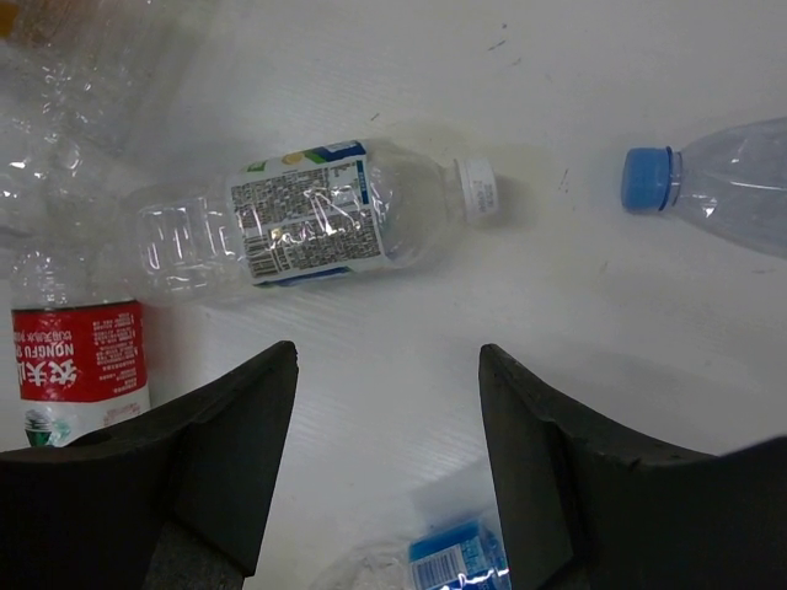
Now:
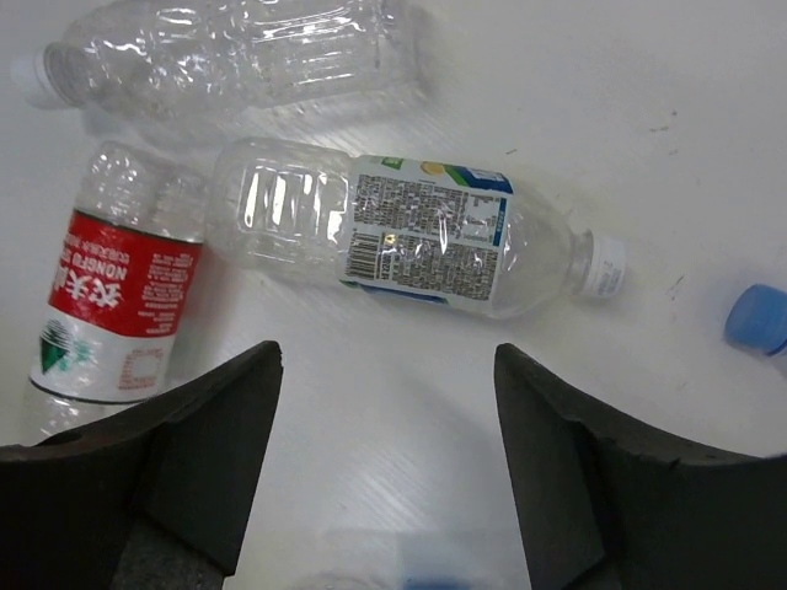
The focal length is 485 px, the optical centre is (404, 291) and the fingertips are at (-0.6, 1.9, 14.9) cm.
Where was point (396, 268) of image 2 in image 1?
[291, 255]
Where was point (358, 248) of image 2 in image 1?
[252, 251]
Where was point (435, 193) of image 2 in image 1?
[300, 179]
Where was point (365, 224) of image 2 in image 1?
[251, 228]
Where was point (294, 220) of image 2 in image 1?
[193, 248]
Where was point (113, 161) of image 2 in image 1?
[26, 256]
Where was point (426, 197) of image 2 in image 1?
[292, 185]
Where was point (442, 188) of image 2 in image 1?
[304, 172]
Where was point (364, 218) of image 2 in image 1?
[248, 223]
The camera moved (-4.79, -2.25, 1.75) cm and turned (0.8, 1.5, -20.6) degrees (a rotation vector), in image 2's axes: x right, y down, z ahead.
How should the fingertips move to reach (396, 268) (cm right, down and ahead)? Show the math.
Same point in image 1: (291, 255)
Lens distortion: small
Corrected for the turn = (291, 255) rotated by (-0.8, -1.5, 20.6) degrees = (297, 222)
Shift in x = 297 - 396 = -99 px
Pixels from centre = 297 - 404 = -107 px
Depth = (focal length × move right - pixels from centre × move ahead) / shift = (485 × (-4.79) - (-107) × 1.75) / (-99) = (-2323.15 - (-187.25)) / (-99) = -2135.9 / (-99) = 21.6 cm
Right of the camera = (x - centre x) × depth / focal length = (396 - 404) × 21.6 / 485 = -0.4 cm
Down from the camera = (y - centre y) × depth / focal length = (268 - 291) × 21.6 / 485 = -1.0 cm
Offset = (right, down, depth) - fingertips = (-0.4, -1.0, 21.6) - (-0.6, 1.9, 14.9) = (0.2, -2.9, 6.7) cm
Between the fingers? no
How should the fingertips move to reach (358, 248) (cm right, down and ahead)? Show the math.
Same point in image 1: (252, 251)
Lens distortion: small
Corrected for the turn = (252, 251) rotated by (-0.8, -1.5, 20.6) degrees = (261, 204)
Shift in x = 261 - 358 = -97 px
Pixels from centre = 261 - 404 = -143 px
Depth = (focal length × move right - pixels from centre × move ahead) / shift = (485 × (-4.79) - (-143) × 1.75) / (-97) = (-2323.15 - (-250.25)) / (-97) = -2072.9 / (-97) = 21.4 cm
Right of the camera = (x - centre x) × depth / focal length = (358 - 404) × 21.4 / 485 = -2.0 cm
Down from the camera = (y - centre y) × depth / focal length = (248 - 291) × 21.4 / 485 = -1.9 cm
Offset = (right, down, depth) - fingertips = (-2.0, -1.9, 21.4) - (-0.6, 1.9, 14.9) = (-1.4, -3.8, 6.5) cm
Between the fingers? no
